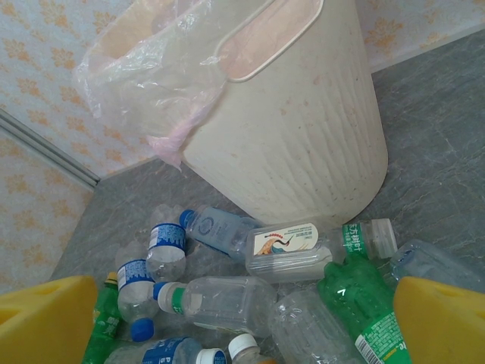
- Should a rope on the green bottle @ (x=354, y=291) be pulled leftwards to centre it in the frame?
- Yes.
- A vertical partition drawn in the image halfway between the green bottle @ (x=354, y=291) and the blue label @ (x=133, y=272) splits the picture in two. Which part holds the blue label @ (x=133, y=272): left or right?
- Left.
